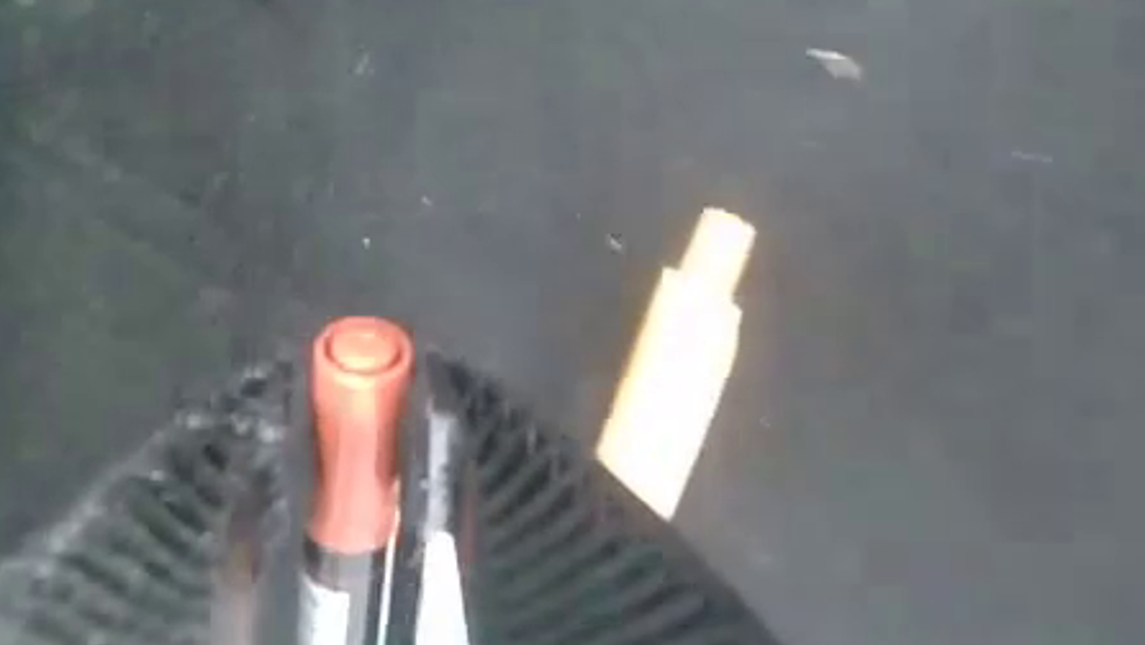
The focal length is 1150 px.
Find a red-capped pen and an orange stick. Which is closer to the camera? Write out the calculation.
Red-capped pen: at (352, 486), depth: about 12.8 cm
Orange stick: at (676, 361), depth: about 17.8 cm
Compare the depths: 12.8 < 17.8
Closer: red-capped pen
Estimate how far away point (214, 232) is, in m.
0.17
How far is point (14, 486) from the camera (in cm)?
17.8
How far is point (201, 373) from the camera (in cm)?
17.6
